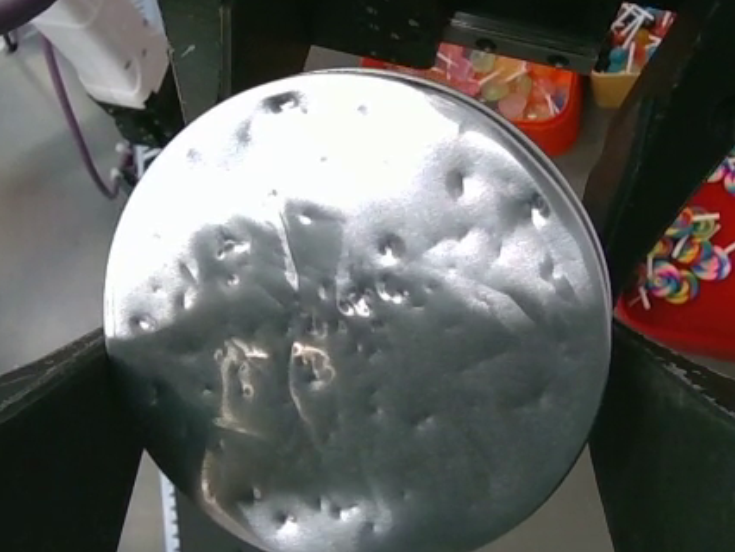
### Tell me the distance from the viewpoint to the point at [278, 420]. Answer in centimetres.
Its depth is about 11.4 cm.

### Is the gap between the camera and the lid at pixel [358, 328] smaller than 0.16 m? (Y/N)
Y

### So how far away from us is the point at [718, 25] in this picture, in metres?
Its depth is about 0.107 m.

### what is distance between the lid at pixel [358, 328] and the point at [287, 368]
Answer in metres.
Approximately 0.014 m.

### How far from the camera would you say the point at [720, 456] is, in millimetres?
The depth is 85 mm.

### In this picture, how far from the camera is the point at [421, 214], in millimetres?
The depth is 102 mm.

